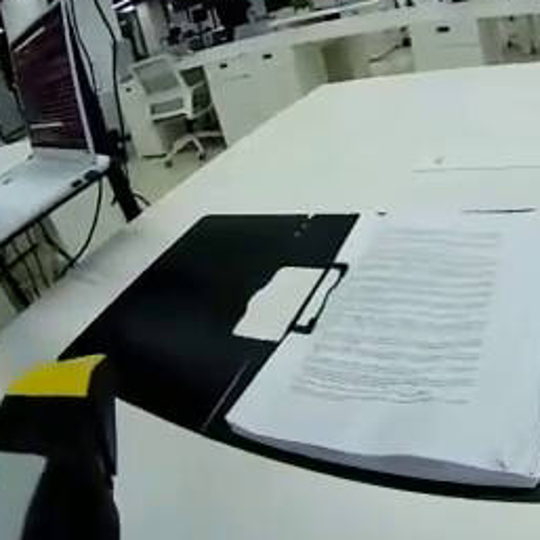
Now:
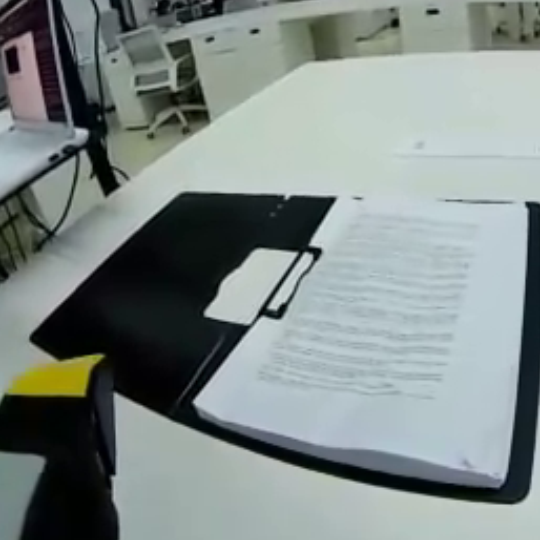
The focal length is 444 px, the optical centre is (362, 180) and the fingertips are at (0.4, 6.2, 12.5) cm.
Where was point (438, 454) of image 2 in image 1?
[471, 457]
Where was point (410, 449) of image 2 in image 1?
[444, 453]
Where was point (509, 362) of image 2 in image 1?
[539, 365]
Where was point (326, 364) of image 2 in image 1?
[357, 375]
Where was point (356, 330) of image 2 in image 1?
[385, 341]
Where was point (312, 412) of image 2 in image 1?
[344, 422]
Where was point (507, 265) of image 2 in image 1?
[532, 272]
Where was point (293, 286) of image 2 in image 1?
[320, 302]
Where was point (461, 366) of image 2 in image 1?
[491, 371]
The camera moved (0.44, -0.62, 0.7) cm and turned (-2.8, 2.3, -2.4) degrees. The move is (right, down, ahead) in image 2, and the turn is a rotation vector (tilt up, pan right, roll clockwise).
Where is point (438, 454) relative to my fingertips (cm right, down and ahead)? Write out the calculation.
In image 1: (471, 457)
Lens distortion: too large to triangulate
Estimated depth ≈ 21.9 cm
Right of the camera ≈ 4.4 cm
Down from the camera ≈ 15.8 cm
From the fingertips = (right, down, depth) - fingertips = (4.4, 15.8, 21.9) - (0.4, 6.2, 12.5) = (4.0, 9.6, 9.4) cm
Between the fingers? no
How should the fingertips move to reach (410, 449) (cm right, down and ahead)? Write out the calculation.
In image 1: (444, 453)
Lens distortion: too large to triangulate
Estimated depth ≈ 22.6 cm
Right of the camera ≈ 2.8 cm
Down from the camera ≈ 15.8 cm
From the fingertips = (right, down, depth) - fingertips = (2.8, 15.8, 22.6) - (0.4, 6.2, 12.5) = (2.4, 9.6, 10.1) cm
Between the fingers? no
